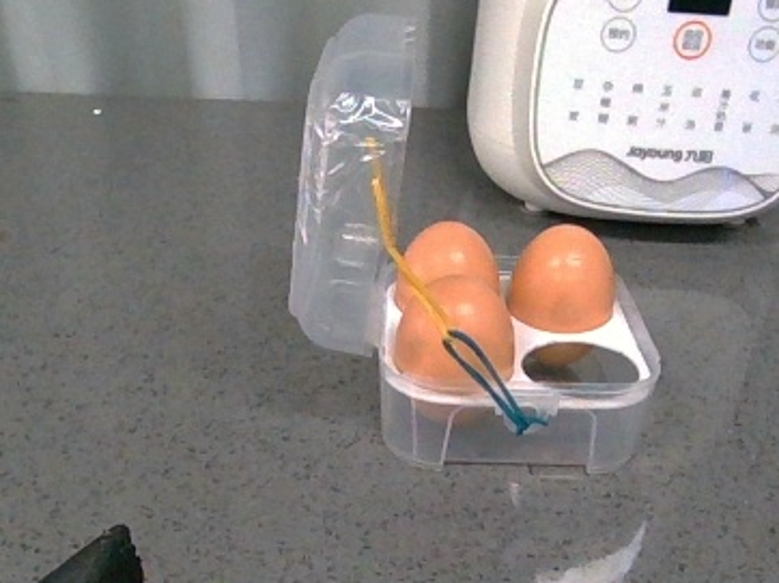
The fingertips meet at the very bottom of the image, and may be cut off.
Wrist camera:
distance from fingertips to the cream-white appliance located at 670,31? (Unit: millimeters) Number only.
394
